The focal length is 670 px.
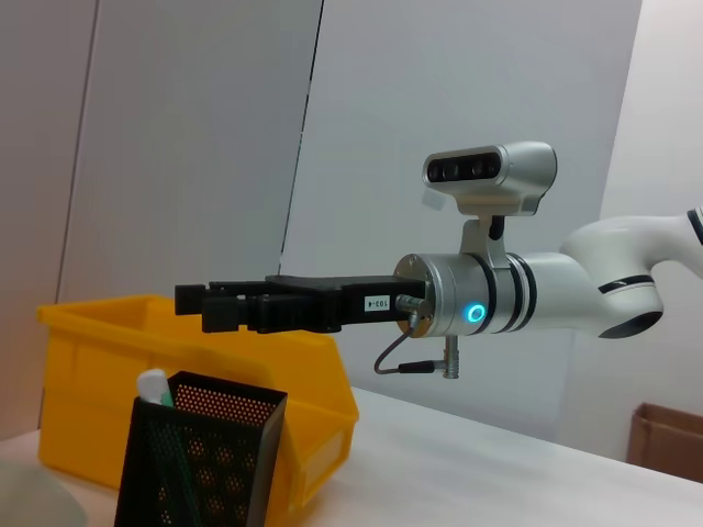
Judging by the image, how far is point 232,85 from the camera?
0.756 m

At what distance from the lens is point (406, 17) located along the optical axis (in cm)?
88.7

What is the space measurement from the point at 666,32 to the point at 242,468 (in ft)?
8.513

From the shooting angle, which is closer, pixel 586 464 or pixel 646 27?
pixel 586 464

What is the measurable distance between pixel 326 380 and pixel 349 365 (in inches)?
14.24

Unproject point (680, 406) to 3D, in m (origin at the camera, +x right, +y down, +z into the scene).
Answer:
(1.283, 0.535, 2.579)

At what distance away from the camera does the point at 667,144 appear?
2462mm

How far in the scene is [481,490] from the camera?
2.002 feet

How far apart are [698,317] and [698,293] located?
92 mm

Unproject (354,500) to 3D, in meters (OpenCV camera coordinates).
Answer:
(0.008, 0.189, 0.543)

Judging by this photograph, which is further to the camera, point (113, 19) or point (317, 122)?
point (317, 122)

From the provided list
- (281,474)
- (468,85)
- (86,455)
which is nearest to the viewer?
(281,474)

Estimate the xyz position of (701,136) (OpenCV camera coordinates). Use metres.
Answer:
(1.277, -0.467, 2.417)

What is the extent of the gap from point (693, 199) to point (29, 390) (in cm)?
244.7

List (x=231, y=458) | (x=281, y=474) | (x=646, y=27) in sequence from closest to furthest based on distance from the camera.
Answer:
(x=231, y=458) → (x=281, y=474) → (x=646, y=27)

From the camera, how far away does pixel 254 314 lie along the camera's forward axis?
1.380ft

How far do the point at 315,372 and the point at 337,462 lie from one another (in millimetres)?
76

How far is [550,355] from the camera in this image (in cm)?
83.6

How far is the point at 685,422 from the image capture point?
246.9cm

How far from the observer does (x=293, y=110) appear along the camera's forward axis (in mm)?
903

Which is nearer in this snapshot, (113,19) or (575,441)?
(113,19)

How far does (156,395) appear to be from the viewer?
1.183 feet

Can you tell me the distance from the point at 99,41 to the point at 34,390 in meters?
0.296
